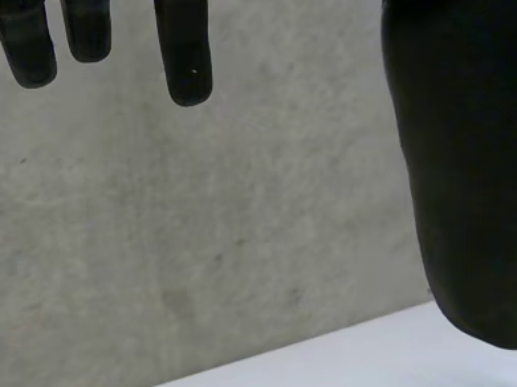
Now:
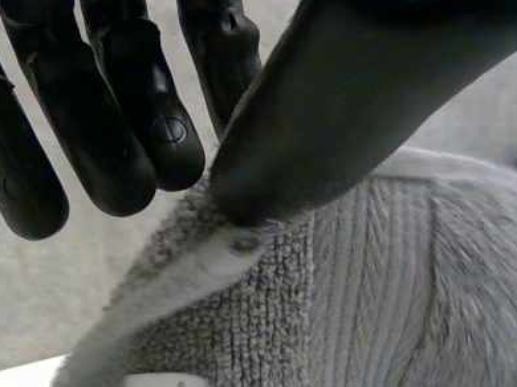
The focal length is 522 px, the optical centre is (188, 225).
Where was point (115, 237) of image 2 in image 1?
[172, 271]
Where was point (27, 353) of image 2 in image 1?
out of view
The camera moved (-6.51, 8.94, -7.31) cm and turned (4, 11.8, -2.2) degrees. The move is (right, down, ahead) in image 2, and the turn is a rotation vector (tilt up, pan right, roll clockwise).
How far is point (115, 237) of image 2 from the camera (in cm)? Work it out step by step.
Match in image 1: (172, 271)
Lens distortion: small
Corrected for the turn = (172, 271) rotated by (-4, -11.8, 2.2) degrees = (59, 307)
Parallax in y = 307 - 237 = 70 px
Pixels from centre = 307 - 225 = 82 px
Depth = (focal length * move down - pixels from centre * move ahead) / parallax = (522 * 8.94 - 82 * (-7.31)) / 70 = (4666.68 - (-599.42)) / 70 = 5266.1 / 70 = 75.2 cm
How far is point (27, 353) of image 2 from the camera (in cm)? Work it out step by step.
Match in image 1: out of view, so can't triangulate
Estimated depth ≈ 67.5 cm
